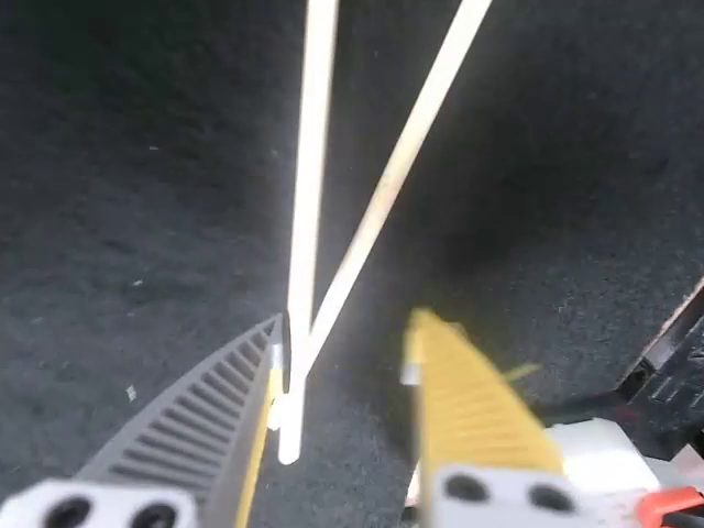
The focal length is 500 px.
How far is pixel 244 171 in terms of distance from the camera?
131 mm

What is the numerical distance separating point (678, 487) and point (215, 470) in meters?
0.167

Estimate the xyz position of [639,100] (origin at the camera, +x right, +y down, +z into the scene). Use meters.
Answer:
(0.074, -0.039, 0.123)

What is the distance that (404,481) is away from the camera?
0.186m

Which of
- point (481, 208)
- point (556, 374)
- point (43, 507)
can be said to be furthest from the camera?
point (556, 374)

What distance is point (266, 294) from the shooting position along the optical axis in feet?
0.484

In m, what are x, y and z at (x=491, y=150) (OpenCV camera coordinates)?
(0.039, -0.027, 0.128)

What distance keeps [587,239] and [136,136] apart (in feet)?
0.406

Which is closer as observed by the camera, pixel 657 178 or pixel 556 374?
pixel 657 178

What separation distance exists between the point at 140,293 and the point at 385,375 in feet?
0.263

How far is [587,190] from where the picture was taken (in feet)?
0.440

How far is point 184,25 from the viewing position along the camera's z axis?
11.3cm

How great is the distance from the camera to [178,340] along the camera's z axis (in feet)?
0.508

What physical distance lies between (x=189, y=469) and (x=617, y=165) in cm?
12.3

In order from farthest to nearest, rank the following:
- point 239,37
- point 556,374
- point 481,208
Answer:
point 556,374 > point 481,208 > point 239,37

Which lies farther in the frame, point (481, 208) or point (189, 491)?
point (481, 208)

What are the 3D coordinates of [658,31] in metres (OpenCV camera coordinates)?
(0.074, -0.053, 0.116)

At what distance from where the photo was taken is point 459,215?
13.7 cm

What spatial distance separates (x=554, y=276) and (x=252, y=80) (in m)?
0.100

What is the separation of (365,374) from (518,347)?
49 mm

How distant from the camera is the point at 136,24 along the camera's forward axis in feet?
0.369

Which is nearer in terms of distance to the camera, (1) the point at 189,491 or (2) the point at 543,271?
(1) the point at 189,491

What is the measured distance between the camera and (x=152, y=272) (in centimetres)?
14.4
